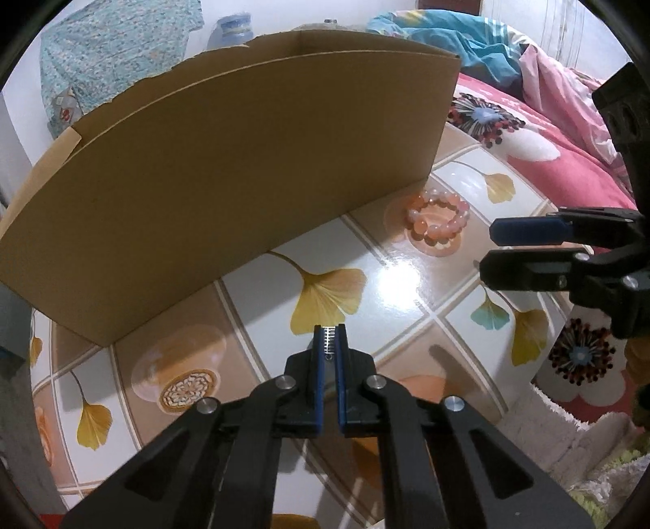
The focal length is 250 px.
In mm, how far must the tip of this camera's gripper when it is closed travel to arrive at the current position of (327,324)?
8

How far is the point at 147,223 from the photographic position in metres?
0.088

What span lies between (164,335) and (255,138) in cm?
12.5

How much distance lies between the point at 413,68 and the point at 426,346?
151 millimetres

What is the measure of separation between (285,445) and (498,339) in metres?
0.135

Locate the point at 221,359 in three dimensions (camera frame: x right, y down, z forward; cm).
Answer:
(-5.7, 4.7, 12.3)

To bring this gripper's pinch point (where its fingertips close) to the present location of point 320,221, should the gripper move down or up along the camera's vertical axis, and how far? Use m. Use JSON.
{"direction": "up", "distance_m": 0.070}

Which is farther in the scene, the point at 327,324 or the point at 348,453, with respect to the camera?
the point at 327,324

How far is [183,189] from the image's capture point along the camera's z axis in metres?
0.088

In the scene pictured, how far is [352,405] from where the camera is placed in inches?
2.82

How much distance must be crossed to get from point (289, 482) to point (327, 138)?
0.559ft

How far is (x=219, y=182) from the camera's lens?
96mm

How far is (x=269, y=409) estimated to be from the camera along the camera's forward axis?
0.066 metres

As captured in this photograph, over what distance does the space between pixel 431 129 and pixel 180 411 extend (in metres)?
0.239

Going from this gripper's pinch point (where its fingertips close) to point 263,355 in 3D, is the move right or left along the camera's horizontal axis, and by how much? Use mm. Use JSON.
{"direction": "left", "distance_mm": 33}

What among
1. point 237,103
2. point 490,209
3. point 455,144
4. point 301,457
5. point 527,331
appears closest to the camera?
point 237,103

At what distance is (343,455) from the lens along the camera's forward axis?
9.8 cm

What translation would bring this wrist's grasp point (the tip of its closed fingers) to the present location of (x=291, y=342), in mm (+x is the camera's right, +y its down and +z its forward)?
(-18, 1, -2)

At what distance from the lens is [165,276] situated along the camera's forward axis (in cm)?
11.8

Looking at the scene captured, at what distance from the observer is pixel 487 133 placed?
246 mm

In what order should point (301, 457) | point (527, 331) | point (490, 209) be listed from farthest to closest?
point (490, 209), point (527, 331), point (301, 457)

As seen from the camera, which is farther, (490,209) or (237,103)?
(490,209)

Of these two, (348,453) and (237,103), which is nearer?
(237,103)

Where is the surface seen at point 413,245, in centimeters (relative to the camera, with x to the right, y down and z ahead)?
(5.9, -1.9, 15.9)

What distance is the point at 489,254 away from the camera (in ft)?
0.303

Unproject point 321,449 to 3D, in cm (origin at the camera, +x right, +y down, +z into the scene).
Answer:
(-0.2, 8.5, 10.0)
